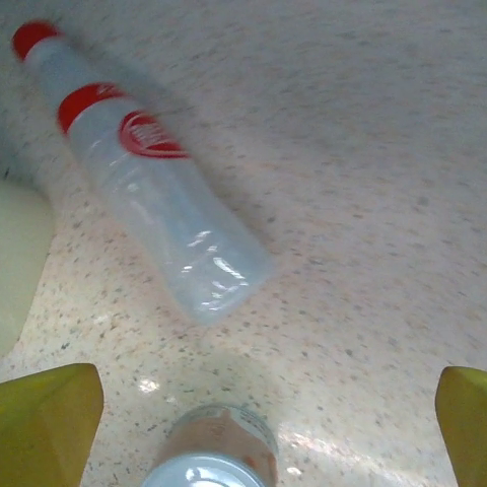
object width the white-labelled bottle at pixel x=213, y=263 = 48 mm
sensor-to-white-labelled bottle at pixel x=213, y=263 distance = 199 mm
